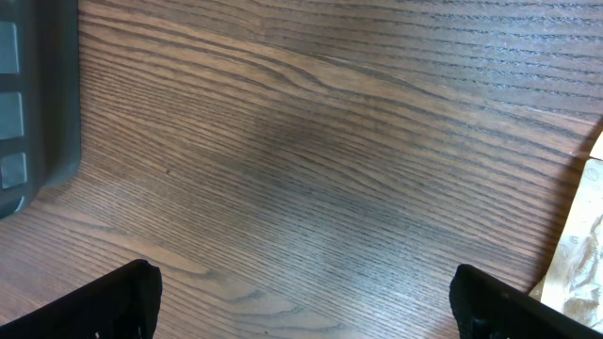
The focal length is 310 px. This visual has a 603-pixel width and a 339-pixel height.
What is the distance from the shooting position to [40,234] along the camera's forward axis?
27.9 centimetres

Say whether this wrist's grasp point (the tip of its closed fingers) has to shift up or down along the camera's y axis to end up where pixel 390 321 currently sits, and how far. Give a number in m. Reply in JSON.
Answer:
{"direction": "down", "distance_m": 0.065}

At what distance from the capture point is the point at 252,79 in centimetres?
18.0

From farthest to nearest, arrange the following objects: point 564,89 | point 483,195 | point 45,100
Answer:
point 45,100
point 483,195
point 564,89

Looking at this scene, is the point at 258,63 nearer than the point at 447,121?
No

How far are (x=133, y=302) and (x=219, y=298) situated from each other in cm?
16.4

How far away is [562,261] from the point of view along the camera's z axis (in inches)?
6.15

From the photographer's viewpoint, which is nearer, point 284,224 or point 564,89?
point 564,89

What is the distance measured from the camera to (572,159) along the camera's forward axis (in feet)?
0.47

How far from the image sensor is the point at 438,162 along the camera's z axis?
0.16 meters

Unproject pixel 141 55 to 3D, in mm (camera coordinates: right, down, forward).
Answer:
(-105, -75, 197)

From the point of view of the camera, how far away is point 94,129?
0.740 feet

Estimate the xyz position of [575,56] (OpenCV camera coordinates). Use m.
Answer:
(0.121, -0.051, 0.134)

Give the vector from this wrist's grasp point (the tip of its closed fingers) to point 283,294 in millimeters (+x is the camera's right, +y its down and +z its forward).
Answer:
(-13, 54, 121)

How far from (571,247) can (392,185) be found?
9.2 centimetres

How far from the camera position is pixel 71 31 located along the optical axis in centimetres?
20.2

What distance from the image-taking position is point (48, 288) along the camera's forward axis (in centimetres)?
29.9

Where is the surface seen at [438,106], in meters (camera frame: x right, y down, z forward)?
(0.069, -0.032, 0.156)

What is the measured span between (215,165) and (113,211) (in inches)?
4.23

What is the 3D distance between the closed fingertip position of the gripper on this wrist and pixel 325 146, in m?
0.10

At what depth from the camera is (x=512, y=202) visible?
157mm

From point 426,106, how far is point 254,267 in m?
0.15

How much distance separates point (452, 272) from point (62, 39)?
285mm

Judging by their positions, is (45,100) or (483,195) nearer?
(483,195)

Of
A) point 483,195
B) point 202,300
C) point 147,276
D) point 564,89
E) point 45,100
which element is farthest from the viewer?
point 202,300

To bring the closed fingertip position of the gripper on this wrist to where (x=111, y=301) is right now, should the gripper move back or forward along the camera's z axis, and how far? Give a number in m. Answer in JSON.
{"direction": "back", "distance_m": 0.019}

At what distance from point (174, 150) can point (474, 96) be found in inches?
7.24
